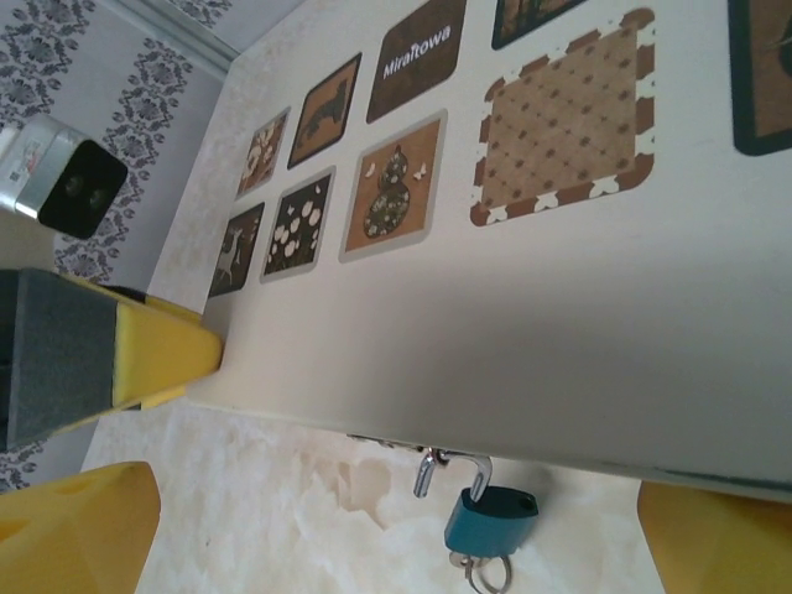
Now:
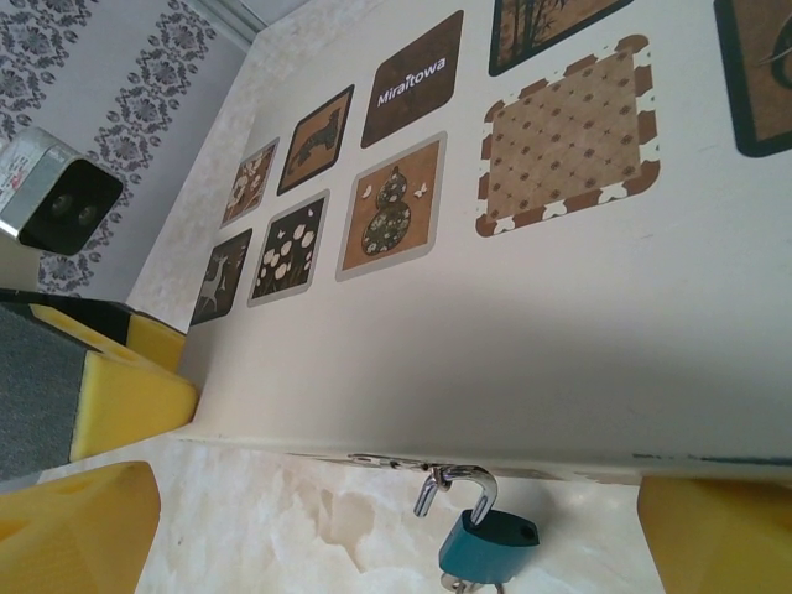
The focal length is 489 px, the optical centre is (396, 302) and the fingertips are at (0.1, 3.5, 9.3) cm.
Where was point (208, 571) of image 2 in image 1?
[238, 561]
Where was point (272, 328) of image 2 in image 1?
[282, 306]
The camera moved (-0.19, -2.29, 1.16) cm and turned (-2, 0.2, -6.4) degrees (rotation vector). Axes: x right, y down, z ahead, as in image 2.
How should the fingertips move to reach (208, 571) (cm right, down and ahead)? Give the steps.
In image 1: (238, 561)
Lens distortion: small
Corrected for the turn = (238, 561) rotated by (2, -0.2, 6.4) degrees = (212, 521)
Parallax in y = 521 - 571 = -50 px
Pixels from centre = 521 - 302 = 219 px
Depth = (focal length · move down - pixels from centre · move ahead) / parallax = (489 · (-2.29) - 219 · 1.16) / (-50) = (-1119.81 - 254.04) / (-50) = -1373.85 / (-50) = 27.5 cm
Right of the camera ≈ -10.7 cm
Down from the camera ≈ 15.4 cm
Offset = (right, down, depth) - fingertips = (-10.7, 15.4, 27.5) - (0.1, 3.5, 9.3) = (-10.8, 11.9, 18.2) cm
Would closing now pinch that exact spot? no
